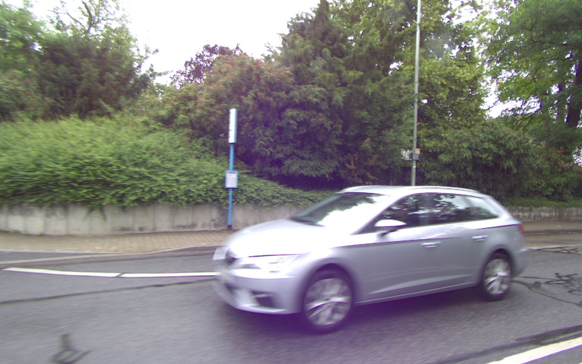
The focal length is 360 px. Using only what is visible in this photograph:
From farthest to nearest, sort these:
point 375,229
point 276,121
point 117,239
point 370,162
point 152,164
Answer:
point 370,162 → point 276,121 → point 152,164 → point 117,239 → point 375,229

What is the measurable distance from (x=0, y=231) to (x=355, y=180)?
11.4 m

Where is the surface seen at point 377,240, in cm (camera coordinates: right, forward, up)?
(94, 391, -61)

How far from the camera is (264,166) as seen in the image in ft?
36.5

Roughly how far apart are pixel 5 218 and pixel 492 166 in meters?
16.7

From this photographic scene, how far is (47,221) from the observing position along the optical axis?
27.5 feet

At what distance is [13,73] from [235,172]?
7844 millimetres

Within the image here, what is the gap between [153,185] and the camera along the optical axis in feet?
29.5

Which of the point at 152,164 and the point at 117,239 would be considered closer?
the point at 117,239

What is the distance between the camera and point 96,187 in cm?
852

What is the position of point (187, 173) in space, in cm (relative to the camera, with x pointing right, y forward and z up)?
(-283, 959, 21)

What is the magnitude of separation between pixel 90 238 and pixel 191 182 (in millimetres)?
2695

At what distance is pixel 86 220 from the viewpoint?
854 centimetres

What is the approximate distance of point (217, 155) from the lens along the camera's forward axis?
10.9 m

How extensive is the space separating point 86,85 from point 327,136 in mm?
8203

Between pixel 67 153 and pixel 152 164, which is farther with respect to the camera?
pixel 152 164

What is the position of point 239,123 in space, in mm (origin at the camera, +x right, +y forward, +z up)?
(-1858, 12676, 1992)

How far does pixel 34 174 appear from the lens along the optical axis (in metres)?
7.95

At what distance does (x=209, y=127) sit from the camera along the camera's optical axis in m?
11.1

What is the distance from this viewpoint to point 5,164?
8.16m

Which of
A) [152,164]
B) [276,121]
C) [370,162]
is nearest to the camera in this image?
[152,164]

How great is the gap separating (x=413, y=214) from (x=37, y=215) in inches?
338
